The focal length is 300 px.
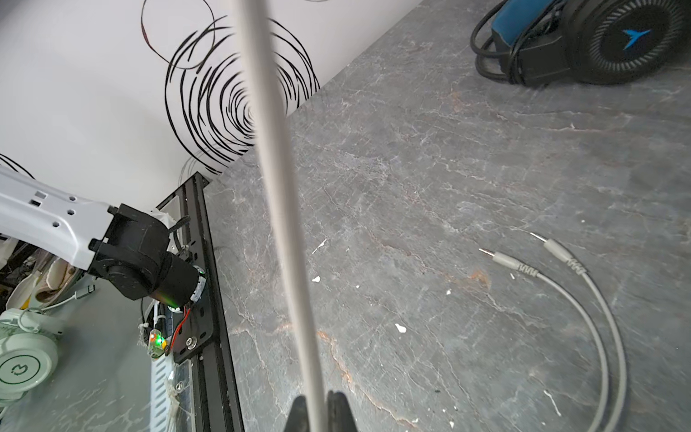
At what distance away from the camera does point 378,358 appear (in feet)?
0.912

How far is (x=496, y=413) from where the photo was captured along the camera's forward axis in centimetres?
22.3

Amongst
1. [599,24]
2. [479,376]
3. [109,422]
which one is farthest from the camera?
[109,422]

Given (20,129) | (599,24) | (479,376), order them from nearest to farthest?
(479,376), (599,24), (20,129)

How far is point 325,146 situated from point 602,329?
39.4 cm

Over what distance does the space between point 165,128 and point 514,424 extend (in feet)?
2.249

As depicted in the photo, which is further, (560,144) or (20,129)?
(20,129)

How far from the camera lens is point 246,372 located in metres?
0.327

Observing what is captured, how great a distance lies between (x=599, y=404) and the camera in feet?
0.678

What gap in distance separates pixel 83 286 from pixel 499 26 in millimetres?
873

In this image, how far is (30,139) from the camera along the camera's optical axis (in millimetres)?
503

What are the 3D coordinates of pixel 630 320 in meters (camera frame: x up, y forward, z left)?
(-0.069, 0.227, -0.196)

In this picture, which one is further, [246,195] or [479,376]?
[246,195]

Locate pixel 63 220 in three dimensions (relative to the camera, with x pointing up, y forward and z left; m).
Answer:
(-0.004, 0.288, 0.293)

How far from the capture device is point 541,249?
0.907 feet

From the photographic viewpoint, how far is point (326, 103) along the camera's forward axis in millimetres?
577

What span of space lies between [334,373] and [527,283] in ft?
0.613

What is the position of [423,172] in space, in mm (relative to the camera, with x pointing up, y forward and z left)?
(48, 384, -92)

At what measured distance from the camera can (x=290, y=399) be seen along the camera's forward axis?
28.9 centimetres

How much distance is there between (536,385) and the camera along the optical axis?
0.225 meters

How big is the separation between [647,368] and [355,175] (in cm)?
32.1

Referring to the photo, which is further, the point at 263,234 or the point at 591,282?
the point at 263,234

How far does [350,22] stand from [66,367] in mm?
818
